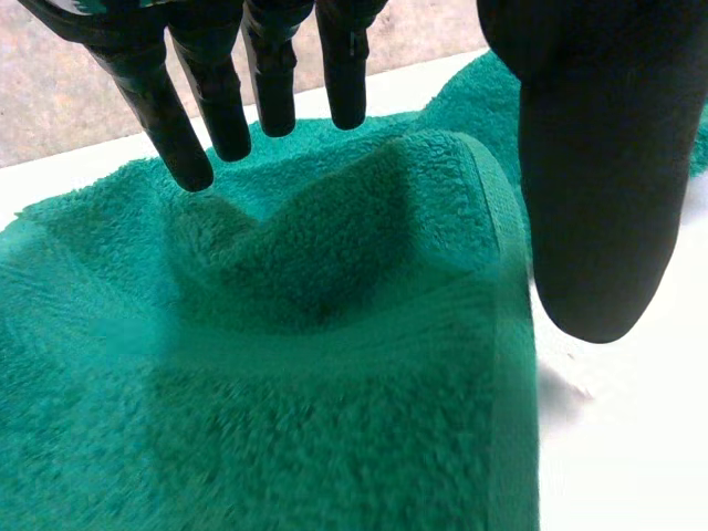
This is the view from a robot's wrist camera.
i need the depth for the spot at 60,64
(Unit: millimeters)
583
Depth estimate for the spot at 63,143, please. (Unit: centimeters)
62.3
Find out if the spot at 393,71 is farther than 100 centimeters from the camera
nope
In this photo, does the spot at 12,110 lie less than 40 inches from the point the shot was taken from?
yep
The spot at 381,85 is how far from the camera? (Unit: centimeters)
67.4
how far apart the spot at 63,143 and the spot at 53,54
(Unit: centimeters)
11.6
